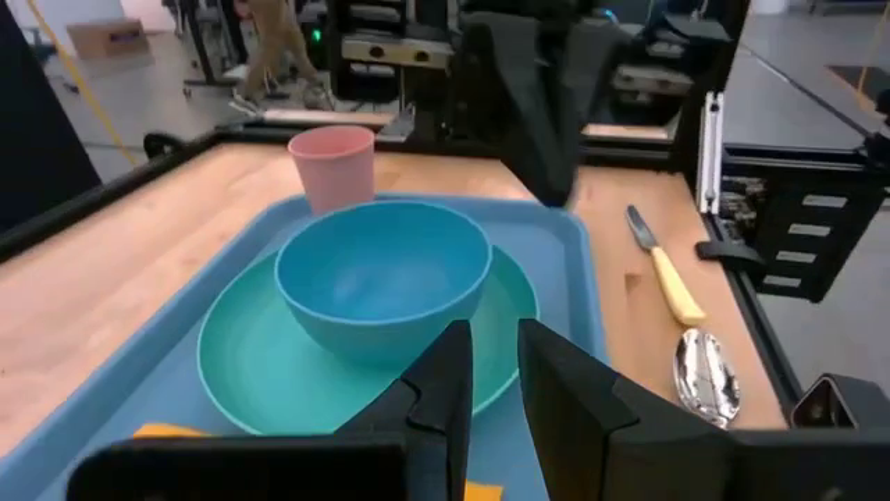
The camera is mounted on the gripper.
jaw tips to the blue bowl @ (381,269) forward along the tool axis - 25.2 centimetres
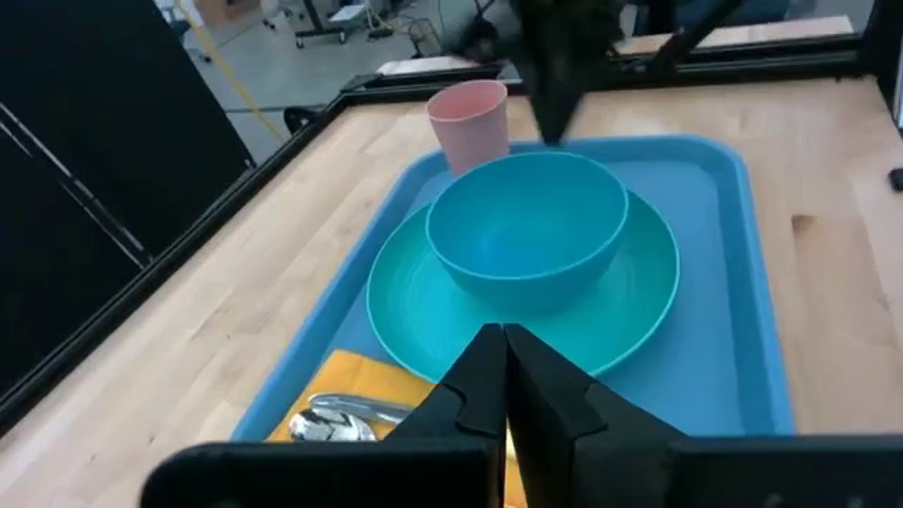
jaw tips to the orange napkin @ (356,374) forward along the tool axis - 21.3 centimetres
